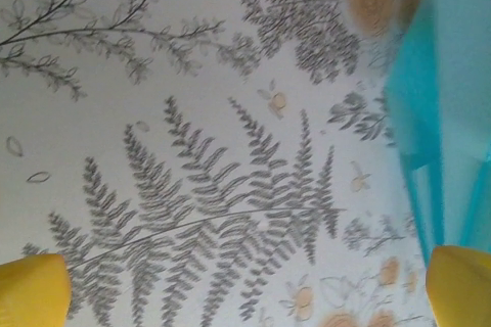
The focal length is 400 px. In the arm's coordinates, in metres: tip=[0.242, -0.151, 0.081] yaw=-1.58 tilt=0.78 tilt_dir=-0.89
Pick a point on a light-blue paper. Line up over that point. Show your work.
Light-blue paper: at (478, 64)
Going straight down, the gripper lands at: (135, 220)
Gap right in the picture ≈ 0.173 m
Gap up in the picture ≈ 0.066 m
Picture right, in the arm's axes = (cos(yaw), sin(yaw)) = (cos(-1.58), sin(-1.58)) = (-0.009, -1.000)
Picture up, in the arm's axes = (-sin(yaw), cos(yaw)) = (1.000, -0.009)
Move = gap right × picture right + gap up × picture up = 0.173 × (-0.009, -1.000) + 0.066 × (1.000, -0.009) = (0.064, -0.174) m
New position = tip + move = (0.242, -0.151) + (0.064, -0.174) = (0.306, -0.325) m
Distance to move = √(0.064² + (-0.174)²) = 0.185 m
Lined up before the move (within 0.02 m)? 0.185 ≥ 0.02, so no
